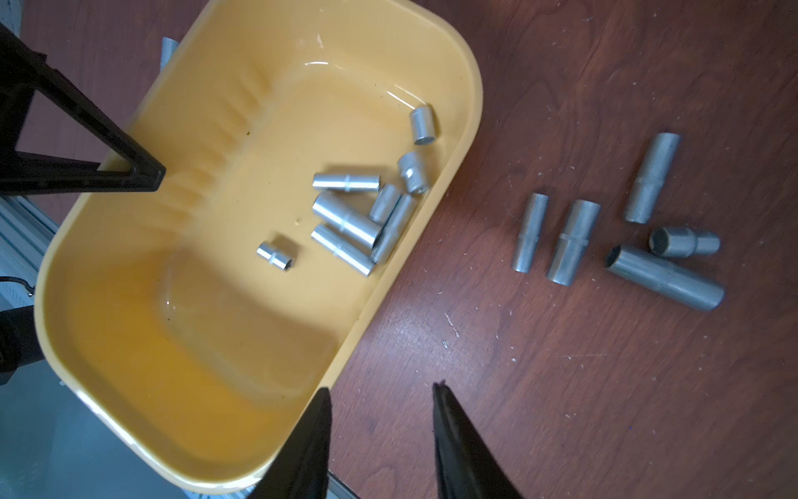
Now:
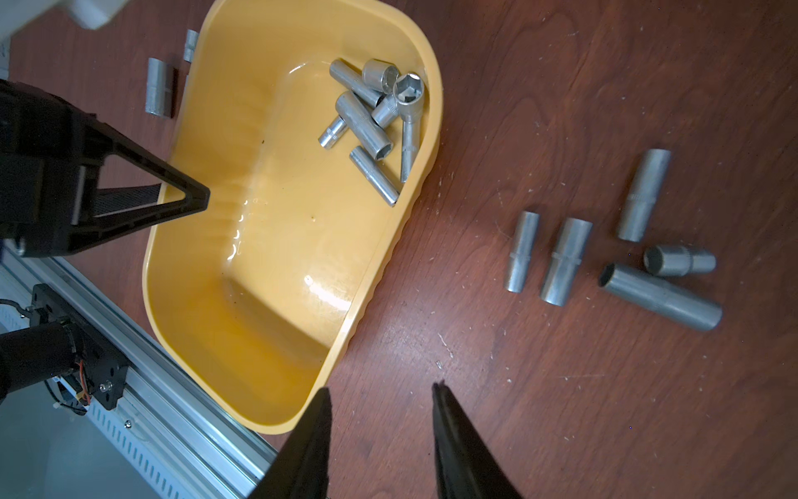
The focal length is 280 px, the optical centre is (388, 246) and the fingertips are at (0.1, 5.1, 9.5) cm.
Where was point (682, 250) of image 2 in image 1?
[687, 232]
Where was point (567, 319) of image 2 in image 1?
[573, 300]
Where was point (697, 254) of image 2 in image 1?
[701, 236]
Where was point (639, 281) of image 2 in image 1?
[644, 262]
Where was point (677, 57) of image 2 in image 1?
[688, 44]
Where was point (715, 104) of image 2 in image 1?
[724, 90]
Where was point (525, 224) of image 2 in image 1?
[534, 206]
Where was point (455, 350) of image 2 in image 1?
[461, 330]
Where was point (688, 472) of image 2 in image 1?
[686, 448]
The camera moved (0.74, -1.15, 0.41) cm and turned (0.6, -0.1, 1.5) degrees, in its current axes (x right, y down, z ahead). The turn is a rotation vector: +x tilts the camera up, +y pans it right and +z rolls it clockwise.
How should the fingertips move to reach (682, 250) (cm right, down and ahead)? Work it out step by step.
In image 1: (687, 232)
Lens distortion: small
With the camera's turn undone = (687, 232) rotated by (-0.6, 0.1, -1.5) degrees = (687, 227)
Disparity in y = 227 - 250 = -23 px
Pixels from centre = 227 - 246 = -19 px
Depth = (focal length · move down - pixels from centre · move ahead) / disparity = (280 · (-1.15) - (-19) · 0.41) / (-23) = (-322 - (-7.79)) / (-23) = -314.21 / (-23) = 13.7 cm
Right of the camera = (x - centre x) · depth / focal length = (682 - 388) · 13.7 / 280 = 14.4 cm
Down from the camera = (y - centre y) · depth / focal length = (250 - 246) · 13.7 / 280 = 0.2 cm
Offset = (right, down, depth) - fingertips = (14.4, 0.2, 13.7) - (0.1, 5.1, 9.5) = (14.3, -4.9, 4.2) cm
Is that point where the fingertips would close? no
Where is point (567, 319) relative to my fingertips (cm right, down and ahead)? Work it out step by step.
In image 1: (573, 300)
Lens distortion: small
With the camera's turn undone = (573, 300) rotated by (-0.6, 0.1, -1.5) degrees = (575, 298)
Disparity in y = 298 - 319 = -21 px
Pixels from centre = 298 - 246 = 52 px
Depth = (focal length · move down - pixels from centre · move ahead) / disparity = (280 · (-1.15) - 52 · 0.41) / (-21) = (-322 - 21.32) / (-21) = -343.32 / (-21) = 16.3 cm
Right of the camera ≈ 10.5 cm
Down from the camera ≈ 4.0 cm
Offset = (right, down, depth) - fingertips = (10.5, 4.0, 16.3) - (0.1, 5.1, 9.5) = (10.4, -1.1, 6.8) cm
Is that point where the fingertips would close? no
